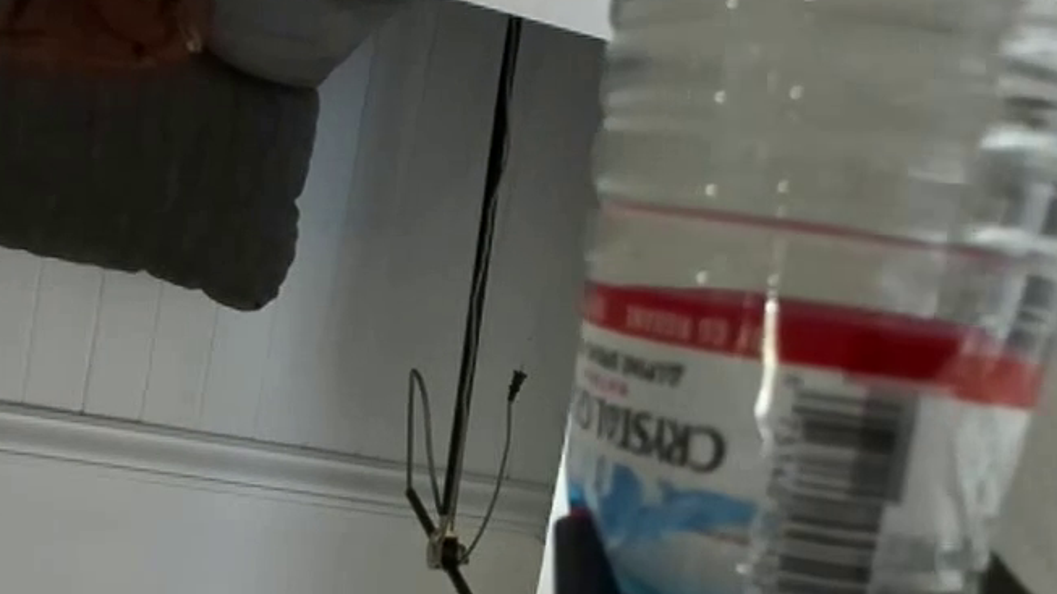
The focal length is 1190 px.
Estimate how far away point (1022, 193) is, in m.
0.124
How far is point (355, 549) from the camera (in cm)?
186.1
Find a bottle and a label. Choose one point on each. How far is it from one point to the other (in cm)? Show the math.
Bottle: at (873, 5), depth ≈ 11.8 cm
Label: at (793, 431), depth ≈ 12.6 cm
Offset in the image plane ≈ 4.3 cm
Depth offset = 12.6 − 11.8 = 0.8 cm
Total distance = √(offset in the image plane² + depth offset²) = √(4.3² + 0.8²) = 4.4 cm
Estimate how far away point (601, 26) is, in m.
0.511
